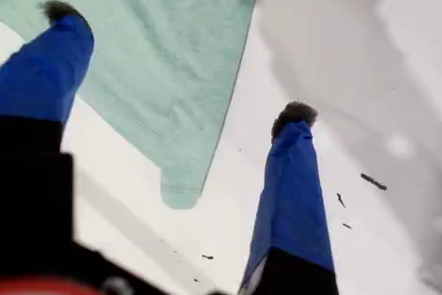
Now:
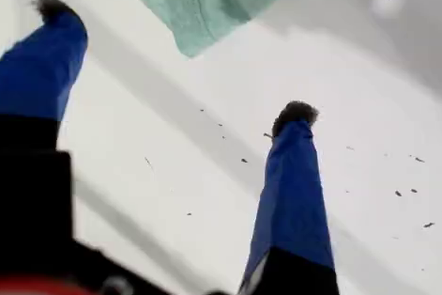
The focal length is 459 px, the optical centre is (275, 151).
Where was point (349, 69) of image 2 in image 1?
[234, 184]
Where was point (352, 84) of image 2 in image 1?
[239, 194]
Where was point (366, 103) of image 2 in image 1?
[251, 208]
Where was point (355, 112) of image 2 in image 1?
[246, 215]
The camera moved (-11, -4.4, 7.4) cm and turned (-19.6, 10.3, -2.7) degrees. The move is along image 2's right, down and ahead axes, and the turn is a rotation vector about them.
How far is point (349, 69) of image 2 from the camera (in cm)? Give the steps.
Same point in image 1: (234, 184)
Lens distortion: small
Without the rotation = (234, 184) rotated by (19.6, -10.3, 2.7) degrees = (147, 18)
Parallax in x = 147 − 349 = -202 px
Pixels from centre = 147 − 275 = -128 px
Depth = (focal length × move right − pixels from centre × move ahead) / parallax = (459 × (-11) − (-128) × 7.4) / (-202) = (-5049 − (-947.2)) / (-202) = -4101.8 / (-202) = 20.3 cm
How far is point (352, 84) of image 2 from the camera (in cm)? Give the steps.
Same point in image 1: (239, 194)
Lens distortion: small
Without the rotation = (239, 194) rotated by (19.6, -10.3, 2.7) degrees = (153, 29)
Parallax in x = 153 − 352 = -199 px
Pixels from centre = 153 − 275 = -122 px
Depth = (focal length × move right − pixels from centre × move ahead) / parallax = (459 × (-11) − (-122) × 7.4) / (-199) = (-5049 − (-902.8)) / (-199) = -4146.2 / (-199) = 20.8 cm
